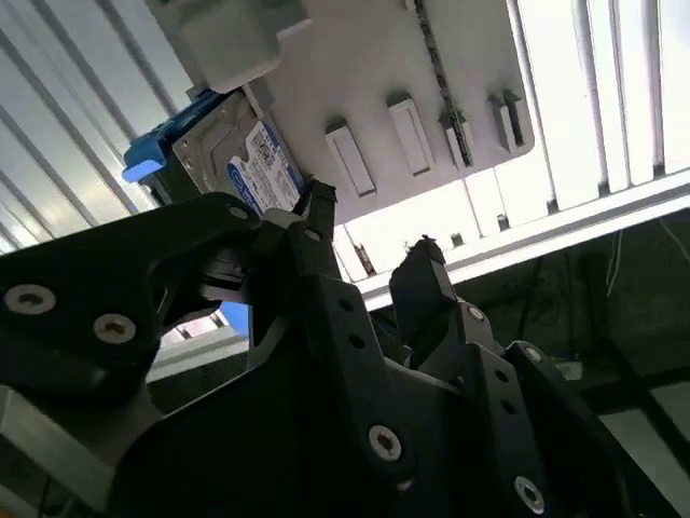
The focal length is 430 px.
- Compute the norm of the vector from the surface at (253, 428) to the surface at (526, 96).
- approximately 308 millimeters
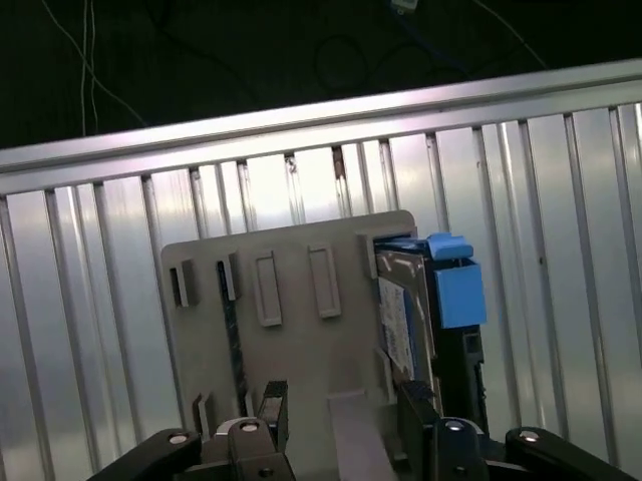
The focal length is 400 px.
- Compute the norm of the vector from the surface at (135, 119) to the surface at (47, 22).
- approximately 377 millimeters
